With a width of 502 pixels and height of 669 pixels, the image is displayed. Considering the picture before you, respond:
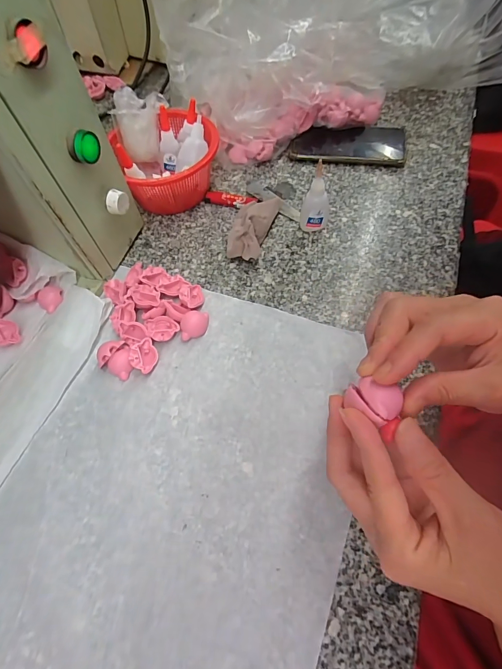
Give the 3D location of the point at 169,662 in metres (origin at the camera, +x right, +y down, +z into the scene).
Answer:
(-0.058, 0.233, 0.243)

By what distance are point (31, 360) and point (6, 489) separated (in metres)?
0.122

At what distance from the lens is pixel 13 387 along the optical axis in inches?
13.45

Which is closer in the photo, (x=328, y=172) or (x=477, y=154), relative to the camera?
(x=328, y=172)

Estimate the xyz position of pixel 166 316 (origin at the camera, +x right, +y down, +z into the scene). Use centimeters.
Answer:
(-9.4, -2.0, 37.7)

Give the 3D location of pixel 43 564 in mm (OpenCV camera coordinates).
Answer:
(-171, 189, 279)

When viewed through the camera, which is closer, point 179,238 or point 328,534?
point 328,534

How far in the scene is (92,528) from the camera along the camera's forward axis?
0.958 ft

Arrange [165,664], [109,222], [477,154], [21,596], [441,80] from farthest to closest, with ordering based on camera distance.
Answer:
[477,154] → [441,80] → [109,222] → [21,596] → [165,664]

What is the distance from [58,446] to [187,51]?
0.520 meters

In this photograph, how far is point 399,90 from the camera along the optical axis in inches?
22.67

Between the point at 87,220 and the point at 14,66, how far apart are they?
13.5cm

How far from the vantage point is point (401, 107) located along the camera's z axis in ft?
1.863

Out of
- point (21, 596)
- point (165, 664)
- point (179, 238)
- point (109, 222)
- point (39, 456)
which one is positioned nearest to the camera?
point (165, 664)

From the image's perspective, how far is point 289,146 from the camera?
20.82 inches

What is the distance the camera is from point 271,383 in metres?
0.347

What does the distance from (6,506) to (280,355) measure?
286 mm

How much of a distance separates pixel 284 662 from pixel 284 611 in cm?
2.9

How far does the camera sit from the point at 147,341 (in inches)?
14.34

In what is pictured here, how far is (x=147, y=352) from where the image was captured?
362 mm

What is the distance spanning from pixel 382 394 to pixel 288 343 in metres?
0.178

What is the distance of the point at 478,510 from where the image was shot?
0.165 m

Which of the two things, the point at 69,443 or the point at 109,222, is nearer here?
the point at 69,443
